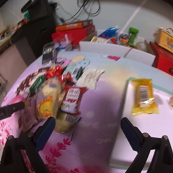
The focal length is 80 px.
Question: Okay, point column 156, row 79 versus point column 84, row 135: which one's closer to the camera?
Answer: Point column 84, row 135 is closer to the camera.

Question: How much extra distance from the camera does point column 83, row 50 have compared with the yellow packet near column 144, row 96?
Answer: Close to 291 millimetres.

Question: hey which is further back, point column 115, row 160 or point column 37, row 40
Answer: Point column 37, row 40 is more distant.

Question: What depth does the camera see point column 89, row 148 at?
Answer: That's 141 millimetres.

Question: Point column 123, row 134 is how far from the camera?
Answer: About 148 millimetres.

